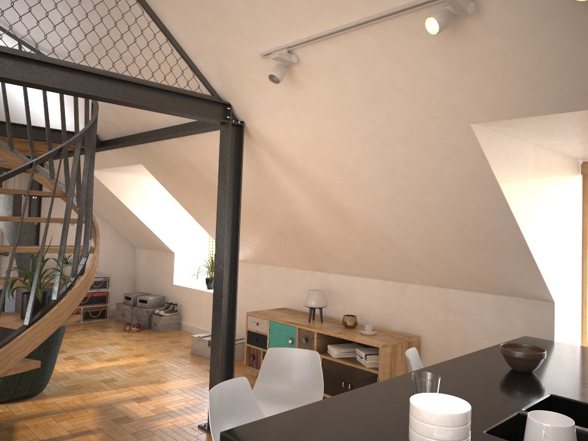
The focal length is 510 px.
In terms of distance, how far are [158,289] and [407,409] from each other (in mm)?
6551

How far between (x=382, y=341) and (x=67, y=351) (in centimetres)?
386

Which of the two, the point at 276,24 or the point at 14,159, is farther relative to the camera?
the point at 14,159

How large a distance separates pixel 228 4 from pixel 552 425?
273 centimetres

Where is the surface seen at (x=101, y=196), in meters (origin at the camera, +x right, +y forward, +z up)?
(-2.75, 7.29, 0.04)

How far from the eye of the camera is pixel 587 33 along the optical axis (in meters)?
2.18

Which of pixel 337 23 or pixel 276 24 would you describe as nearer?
pixel 337 23

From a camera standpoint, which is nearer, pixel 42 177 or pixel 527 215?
pixel 527 215

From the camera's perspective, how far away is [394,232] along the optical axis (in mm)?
4141

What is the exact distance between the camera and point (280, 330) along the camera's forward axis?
5.00 m

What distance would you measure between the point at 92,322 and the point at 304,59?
6029mm

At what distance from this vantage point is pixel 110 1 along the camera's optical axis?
3.70 meters

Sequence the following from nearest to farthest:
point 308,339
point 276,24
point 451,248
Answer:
point 276,24 < point 451,248 < point 308,339

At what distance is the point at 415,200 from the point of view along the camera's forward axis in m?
3.67

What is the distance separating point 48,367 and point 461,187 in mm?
3784

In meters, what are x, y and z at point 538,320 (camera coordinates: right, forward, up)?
(1.85, 3.83, -0.91)

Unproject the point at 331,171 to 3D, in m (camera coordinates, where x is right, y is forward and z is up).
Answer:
(0.29, 3.93, 0.21)

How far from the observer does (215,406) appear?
221cm

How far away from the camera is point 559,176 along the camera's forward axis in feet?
12.6

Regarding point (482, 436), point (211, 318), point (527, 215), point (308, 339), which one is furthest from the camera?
point (211, 318)

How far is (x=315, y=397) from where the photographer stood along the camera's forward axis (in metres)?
2.79

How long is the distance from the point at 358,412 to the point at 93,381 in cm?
387

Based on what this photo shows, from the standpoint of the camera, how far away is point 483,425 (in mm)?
1770
